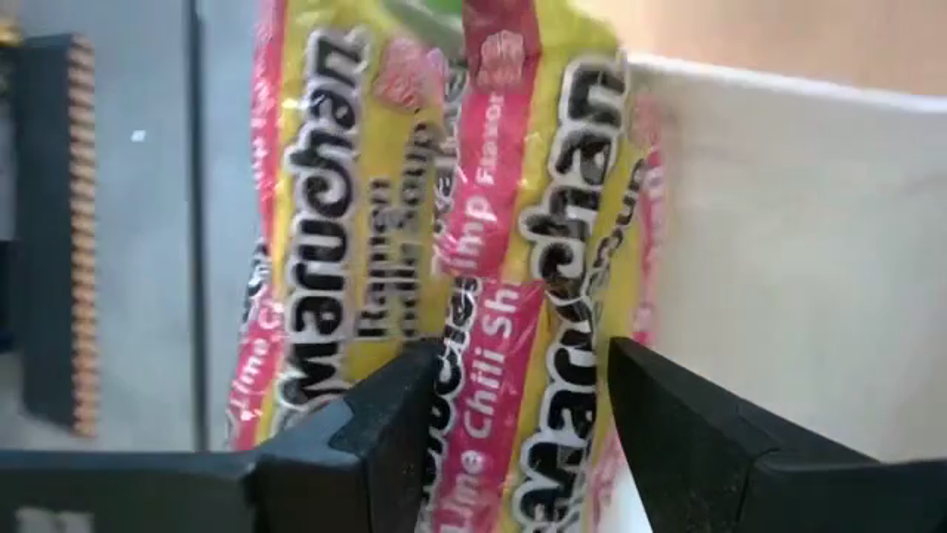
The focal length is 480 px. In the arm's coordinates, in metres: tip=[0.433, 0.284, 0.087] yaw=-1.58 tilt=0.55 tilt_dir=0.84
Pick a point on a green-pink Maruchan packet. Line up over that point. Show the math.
Green-pink Maruchan packet: pixel (489, 222)
Going straight down, the gripper lands at: (522, 355)
Gap right in the picture: about 0.006 m (measured in the arm's xy plane; from this camera angle, the point appears left of the landing spot)
Gap up in the picture: about 0.027 m
Picture right, in the arm's axes = (cos(yaw), sin(yaw)) = (cos(-1.58), sin(-1.58)) = (-0.009, -1.000)
Picture up, in the arm's axes = (-sin(yaw), cos(yaw)) = (1.000, -0.009)
Move = gap right * picture right + gap up * picture up = 0.006 * (-0.009, -1.000) + 0.027 * (1.000, -0.009) = (0.027, -0.006) m
Target = tip + move = (0.433, 0.284) + (0.027, -0.006) = (0.460, 0.278) m
Distance to move = sqrt(0.027^2 + (-0.006)^2) = 0.028 m
Lined up to begin with (within 0.02 m)? 0.028 >= 0.02, so no
